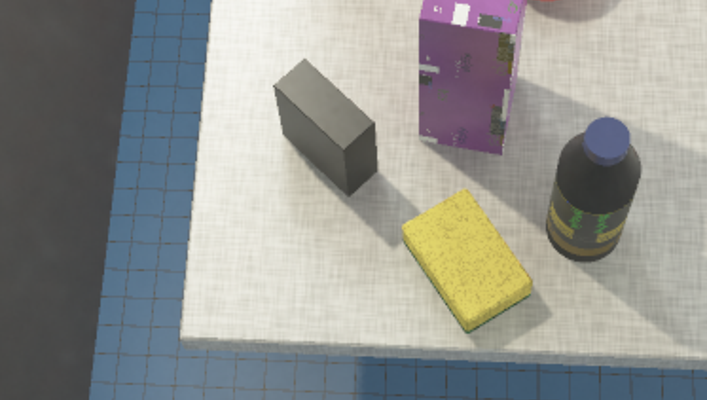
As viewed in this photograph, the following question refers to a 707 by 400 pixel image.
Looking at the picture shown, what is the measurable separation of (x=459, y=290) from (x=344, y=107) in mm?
160

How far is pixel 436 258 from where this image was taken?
115.8 cm

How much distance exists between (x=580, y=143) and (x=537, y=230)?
0.479 feet

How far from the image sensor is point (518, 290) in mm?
1147

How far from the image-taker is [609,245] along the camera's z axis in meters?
1.162

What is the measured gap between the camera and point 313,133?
1.156 metres

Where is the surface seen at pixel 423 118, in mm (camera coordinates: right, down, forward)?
(54, -62, 1186)

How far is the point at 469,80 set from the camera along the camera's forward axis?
110.8 cm

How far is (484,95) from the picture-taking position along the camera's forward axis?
1126 millimetres

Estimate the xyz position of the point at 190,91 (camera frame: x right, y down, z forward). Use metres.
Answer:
(-0.212, -0.141, 2.015)

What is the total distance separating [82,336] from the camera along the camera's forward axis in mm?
1822

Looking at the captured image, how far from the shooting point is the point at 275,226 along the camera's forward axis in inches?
47.46
